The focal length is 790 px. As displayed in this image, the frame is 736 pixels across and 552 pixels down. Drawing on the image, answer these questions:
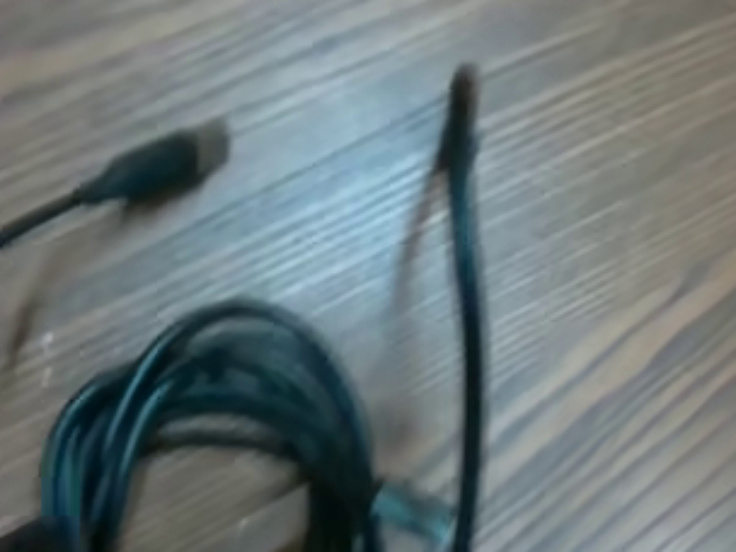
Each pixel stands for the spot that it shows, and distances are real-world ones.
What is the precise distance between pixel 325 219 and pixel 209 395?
0.07 m

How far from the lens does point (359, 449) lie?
24.6cm

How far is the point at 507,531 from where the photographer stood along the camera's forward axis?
24.6 centimetres

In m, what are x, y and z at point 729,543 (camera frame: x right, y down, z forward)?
(0.120, 0.089, 0.247)

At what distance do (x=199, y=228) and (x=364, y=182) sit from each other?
5.3cm

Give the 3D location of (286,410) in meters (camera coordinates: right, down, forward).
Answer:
(-0.024, 0.041, 0.246)

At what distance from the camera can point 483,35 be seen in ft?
0.86

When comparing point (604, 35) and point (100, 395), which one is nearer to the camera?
point (100, 395)

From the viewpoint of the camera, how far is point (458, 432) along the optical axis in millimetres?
249

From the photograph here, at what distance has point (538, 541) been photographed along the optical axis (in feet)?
0.81

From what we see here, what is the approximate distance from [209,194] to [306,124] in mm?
38

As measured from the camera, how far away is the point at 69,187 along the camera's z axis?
0.832 ft

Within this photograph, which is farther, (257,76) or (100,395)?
(257,76)

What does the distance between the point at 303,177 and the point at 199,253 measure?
40mm

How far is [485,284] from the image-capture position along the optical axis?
0.833 feet

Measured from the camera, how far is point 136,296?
0.25m

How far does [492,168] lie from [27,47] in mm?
149

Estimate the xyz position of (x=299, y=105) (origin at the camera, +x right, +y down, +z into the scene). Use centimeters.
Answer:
(-2.1, -5.5, 25.8)

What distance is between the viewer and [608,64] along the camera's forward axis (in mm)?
263

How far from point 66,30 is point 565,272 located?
0.17 m
